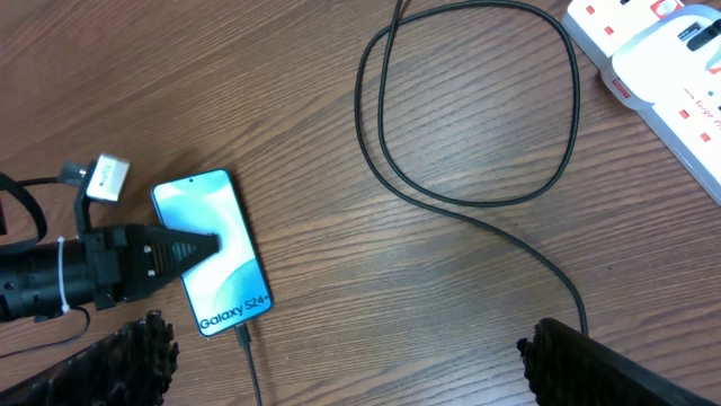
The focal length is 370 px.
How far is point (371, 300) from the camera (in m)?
0.365
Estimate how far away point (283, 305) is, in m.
0.390
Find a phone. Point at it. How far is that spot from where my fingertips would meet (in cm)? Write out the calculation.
Where the fingertips would meet: at (356, 336), depth: about 9.5 cm
Phone: at (196, 202), depth: about 37.5 cm
Ahead = object depth - fingertip depth = 37.5 - 9.5 = 28.0 cm
Right of the fingertips: about -16.5 cm
Down from the fingertips: about -3.4 cm
Distance = sqrt(ahead^2 + right^2 + down^2) = sqrt(28.0^2 + (-16.5)^2 + (-3.4)^2) = 32.7 cm
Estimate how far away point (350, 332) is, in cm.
37.1
